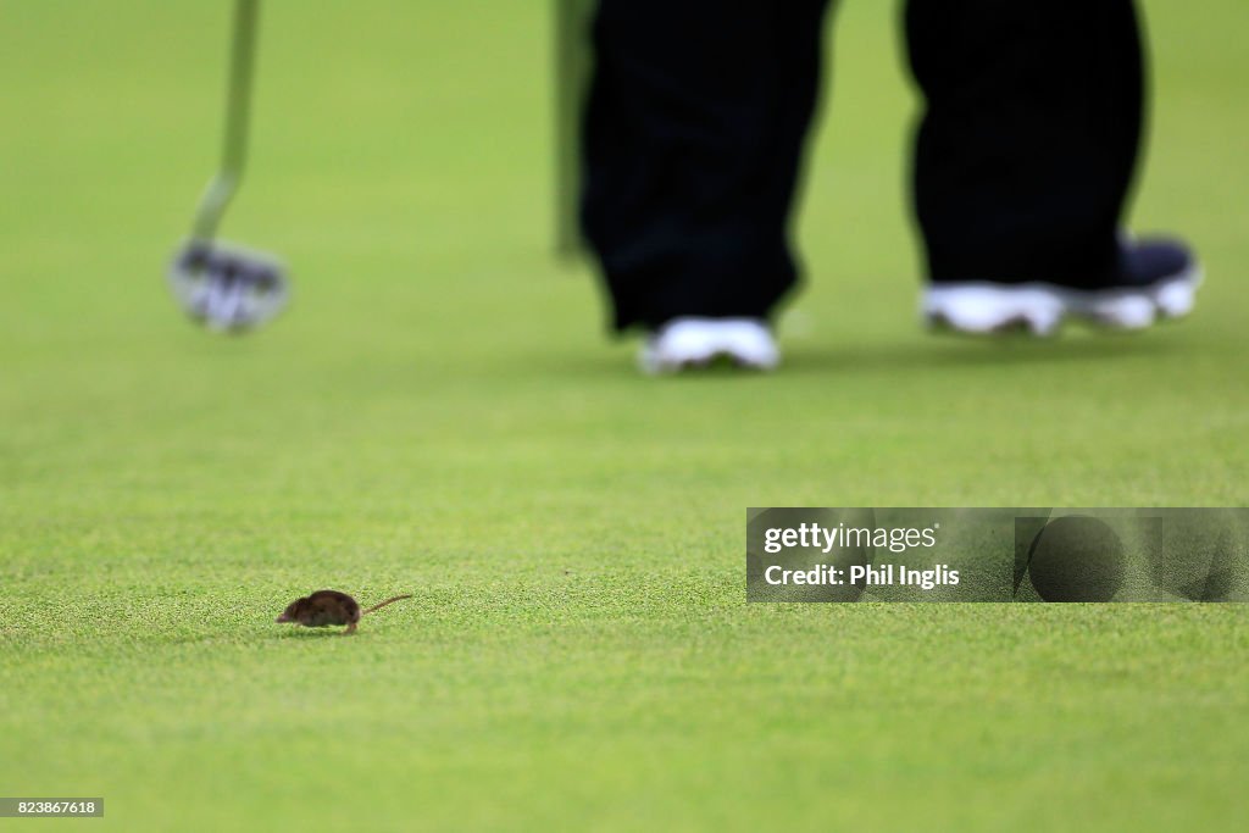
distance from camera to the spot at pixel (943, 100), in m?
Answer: 2.94 meters
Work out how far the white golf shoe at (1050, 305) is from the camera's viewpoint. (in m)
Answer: 2.93 meters
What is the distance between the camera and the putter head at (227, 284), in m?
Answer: 3.23 meters
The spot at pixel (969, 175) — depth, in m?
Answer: 2.93 meters
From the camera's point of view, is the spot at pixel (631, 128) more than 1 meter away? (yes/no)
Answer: yes
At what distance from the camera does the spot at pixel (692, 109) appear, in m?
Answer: 2.80 meters
